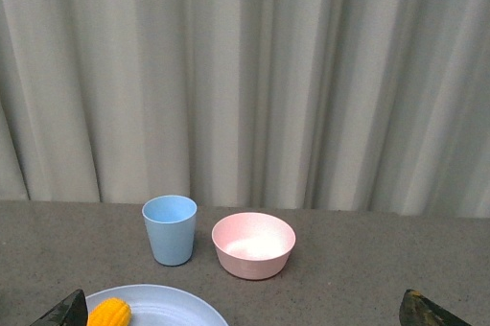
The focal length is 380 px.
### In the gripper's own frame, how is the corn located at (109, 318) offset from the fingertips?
left by 11.2 centimeters, down by 23.8 centimeters, forward by 22.6 centimeters

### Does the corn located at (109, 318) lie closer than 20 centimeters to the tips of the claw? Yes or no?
no

